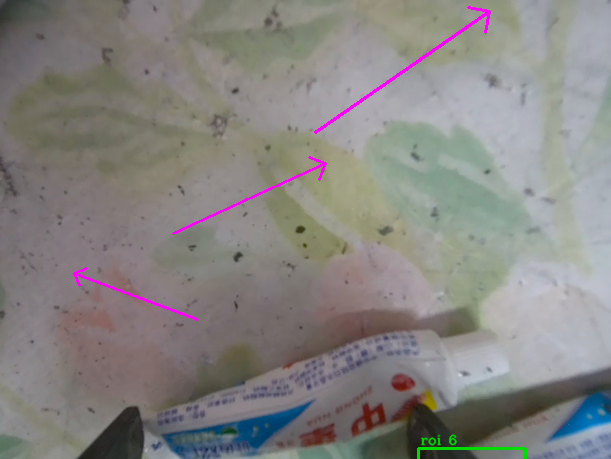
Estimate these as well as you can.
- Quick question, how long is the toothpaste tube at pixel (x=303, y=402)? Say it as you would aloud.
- Ten centimetres
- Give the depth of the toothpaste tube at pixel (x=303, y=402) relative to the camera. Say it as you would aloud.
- Nine centimetres
